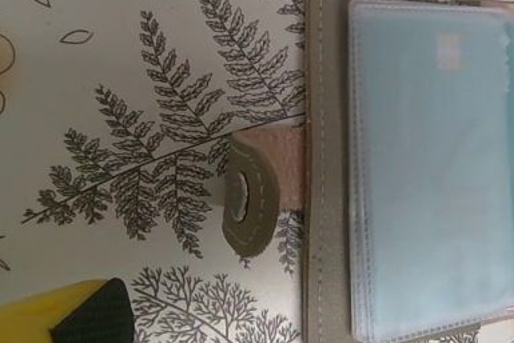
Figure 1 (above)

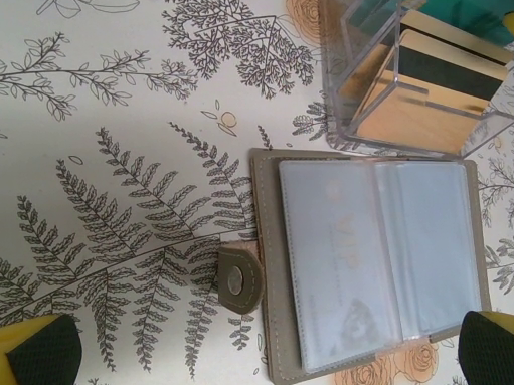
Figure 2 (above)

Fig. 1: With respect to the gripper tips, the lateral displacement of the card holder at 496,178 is 5.0 cm to the right.
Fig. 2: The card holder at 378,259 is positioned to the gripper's right.
